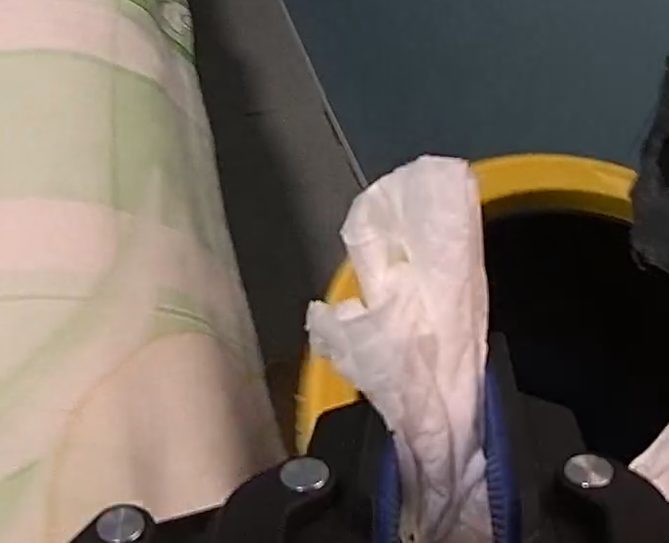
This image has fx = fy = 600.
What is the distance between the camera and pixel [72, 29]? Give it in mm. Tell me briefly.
From where the picture was taken, pixel [72, 29] is about 344 millimeters away.

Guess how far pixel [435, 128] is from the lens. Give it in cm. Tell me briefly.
From where the picture was taken, pixel [435, 128] is about 72.7 centimeters away.

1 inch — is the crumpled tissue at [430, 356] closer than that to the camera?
No

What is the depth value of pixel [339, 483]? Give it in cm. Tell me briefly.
Pixel [339, 483] sits 8.1 centimeters from the camera.

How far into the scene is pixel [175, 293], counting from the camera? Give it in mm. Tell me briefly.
In camera coordinates, pixel [175, 293] has a depth of 278 millimeters.

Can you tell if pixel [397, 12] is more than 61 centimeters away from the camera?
Yes

